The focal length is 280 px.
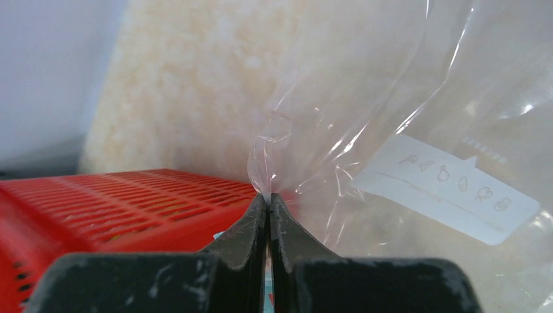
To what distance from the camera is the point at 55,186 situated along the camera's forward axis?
26.7cm

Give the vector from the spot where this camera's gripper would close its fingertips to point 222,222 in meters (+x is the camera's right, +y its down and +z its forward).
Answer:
(-0.038, 0.028, 0.067)

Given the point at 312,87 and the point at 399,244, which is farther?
the point at 312,87

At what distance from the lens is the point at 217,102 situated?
1.260 feet

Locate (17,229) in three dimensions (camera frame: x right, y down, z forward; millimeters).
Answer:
(-152, 42, 164)

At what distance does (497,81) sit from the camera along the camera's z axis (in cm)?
20.5

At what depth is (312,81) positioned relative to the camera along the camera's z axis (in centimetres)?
29.5

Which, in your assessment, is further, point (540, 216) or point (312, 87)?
point (312, 87)

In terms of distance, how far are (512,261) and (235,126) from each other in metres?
0.31

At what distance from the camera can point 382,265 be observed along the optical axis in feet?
0.11

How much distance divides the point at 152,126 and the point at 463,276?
51.9 cm

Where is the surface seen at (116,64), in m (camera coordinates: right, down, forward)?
(-0.308, -0.181, 0.536)

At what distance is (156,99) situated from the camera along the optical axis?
47.1 cm

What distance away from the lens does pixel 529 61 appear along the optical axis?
0.635ft

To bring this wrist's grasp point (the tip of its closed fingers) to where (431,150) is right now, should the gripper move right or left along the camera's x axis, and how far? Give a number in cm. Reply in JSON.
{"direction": "right", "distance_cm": 13.5}

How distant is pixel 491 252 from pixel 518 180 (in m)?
0.06

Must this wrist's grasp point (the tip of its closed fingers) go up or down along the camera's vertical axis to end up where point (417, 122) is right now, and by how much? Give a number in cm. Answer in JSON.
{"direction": "up", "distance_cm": 5.1}

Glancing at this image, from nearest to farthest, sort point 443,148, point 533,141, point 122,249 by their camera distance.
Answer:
point 122,249, point 533,141, point 443,148

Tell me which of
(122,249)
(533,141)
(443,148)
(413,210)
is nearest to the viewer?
(122,249)

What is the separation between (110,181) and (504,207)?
376 mm

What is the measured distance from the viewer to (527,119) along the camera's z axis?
0.650 feet

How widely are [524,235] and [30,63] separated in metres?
0.73

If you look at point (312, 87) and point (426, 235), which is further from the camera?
point (312, 87)

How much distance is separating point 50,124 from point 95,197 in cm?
52.9

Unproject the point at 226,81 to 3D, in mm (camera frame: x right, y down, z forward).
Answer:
(-66, -101, 368)

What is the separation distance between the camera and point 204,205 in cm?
24.3

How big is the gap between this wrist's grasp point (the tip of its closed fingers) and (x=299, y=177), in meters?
0.17
